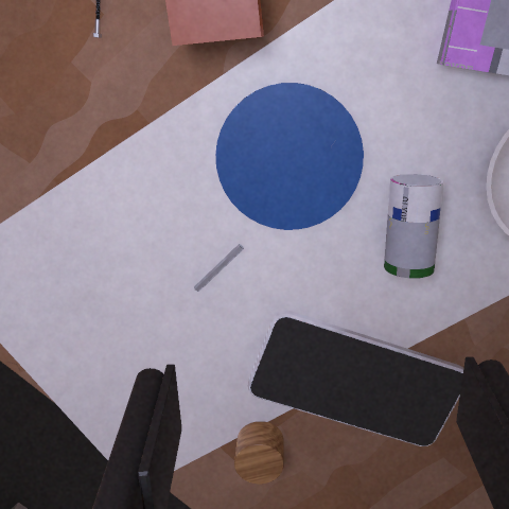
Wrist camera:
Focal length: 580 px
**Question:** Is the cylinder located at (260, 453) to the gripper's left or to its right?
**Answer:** left

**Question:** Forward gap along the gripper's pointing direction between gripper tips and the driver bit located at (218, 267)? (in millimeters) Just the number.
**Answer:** 252

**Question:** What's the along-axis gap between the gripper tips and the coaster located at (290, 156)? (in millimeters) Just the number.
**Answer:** 257

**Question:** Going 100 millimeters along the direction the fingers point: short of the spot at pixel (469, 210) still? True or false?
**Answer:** true

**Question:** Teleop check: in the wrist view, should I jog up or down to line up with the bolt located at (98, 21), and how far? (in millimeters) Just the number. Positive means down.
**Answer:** -65

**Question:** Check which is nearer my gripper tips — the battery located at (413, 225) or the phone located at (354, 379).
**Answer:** battery

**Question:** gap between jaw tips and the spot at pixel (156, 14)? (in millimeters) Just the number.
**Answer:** 288

